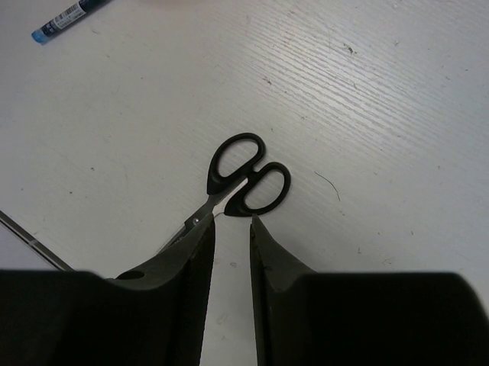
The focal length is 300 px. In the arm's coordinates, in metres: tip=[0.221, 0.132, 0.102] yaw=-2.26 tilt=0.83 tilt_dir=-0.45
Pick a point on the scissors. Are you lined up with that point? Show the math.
Scissors: at (228, 191)
Where the gripper would land if lowered vertically: (265, 199)
Offset right in the image ≈ -0.031 m
Offset up in the image ≈ 0.006 m
Image right, in the arm's axes = (cos(yaw), sin(yaw)) = (cos(-2.26), sin(-2.26)) = (-0.636, -0.772)
Image up, in the arm's axes = (-sin(yaw), cos(yaw)) = (0.772, -0.636)
Move = offset right * image right + offset up * image up = -0.031 * (-0.636, -0.772) + 0.006 * (0.772, -0.636) = (0.024, 0.020) m
Goal = tip + move = (0.221, 0.132) + (0.024, 0.020) = (0.245, 0.152) m
Length of the move = sqrt(0.024^2 + 0.020^2) = 0.031 m
Lined up (within 0.02 m)? 0.031 >= 0.02, so no
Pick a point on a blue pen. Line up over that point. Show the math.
Blue pen: at (79, 13)
Where the gripper would land if lowered vertically: (265, 199)
Offset right in the image ≈ -0.163 m
Offset up in the image ≈ 0.155 m
Image right, in the arm's axes = (cos(yaw), sin(yaw)) = (cos(-2.26), sin(-2.26)) = (-0.636, -0.772)
Image up, in the arm's axes = (-sin(yaw), cos(yaw)) = (0.772, -0.636)
Move = offset right * image right + offset up * image up = -0.163 * (-0.636, -0.772) + 0.155 * (0.772, -0.636) = (0.223, 0.027) m
Goal = tip + move = (0.221, 0.132) + (0.223, 0.027) = (0.444, 0.159) m
Length of the move = sqrt(0.223^2 + 0.027^2) = 0.225 m
Lined up to begin with (within 0.02 m)? 0.225 >= 0.02, so no
